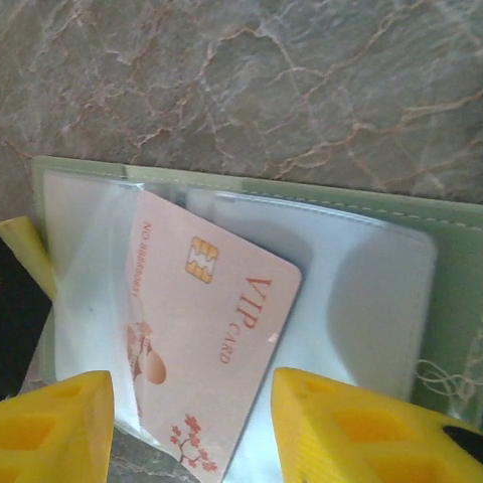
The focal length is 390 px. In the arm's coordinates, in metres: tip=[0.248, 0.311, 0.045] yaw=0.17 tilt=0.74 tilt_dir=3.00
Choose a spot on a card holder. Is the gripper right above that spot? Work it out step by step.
Card holder: pixel (457, 252)
Where the gripper would land: (253, 342)
Offset right in the picture ≈ 0.045 m
Offset up in the picture ≈ 0.035 m
Picture right, in the arm's axes = (cos(yaw), sin(yaw)) = (cos(0.17), sin(0.17)) = (0.986, 0.169)
Picture up, in the arm's axes = (-sin(yaw), cos(yaw)) = (-0.169, 0.986)
Move = offset right × picture right + offset up × picture up = 0.045 × (0.986, 0.169) + 0.035 × (-0.169, 0.986) = (0.038, 0.042) m
Goal = tip + move = (0.248, 0.311) + (0.038, 0.042) = (0.286, 0.353) m
Distance to move = √(0.038² + 0.042²) = 0.057 m
Lined up (within 0.02 m)? 0.057 ≥ 0.02, so no
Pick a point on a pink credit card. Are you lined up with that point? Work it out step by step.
Pink credit card: pixel (215, 312)
Where the gripper would land: (253, 342)
Offset right in the picture ≈ -0.013 m
Offset up in the picture ≈ 0.006 m
Picture right, in the arm's axes = (cos(yaw), sin(yaw)) = (cos(0.17), sin(0.17)) = (0.986, 0.169)
Picture up, in the arm's axes = (-sin(yaw), cos(yaw)) = (-0.169, 0.986)
Move = offset right × picture right + offset up × picture up = -0.013 × (0.986, 0.169) + 0.006 × (-0.169, 0.986) = (-0.014, 0.004) m
Goal = tip + move = (0.248, 0.311) + (-0.014, 0.004) = (0.234, 0.315) m
Distance to move = √((-0.014)² + 0.004²) = 0.015 m
Lined up (within 0.02 m)? 0.015 < 0.02, so yes
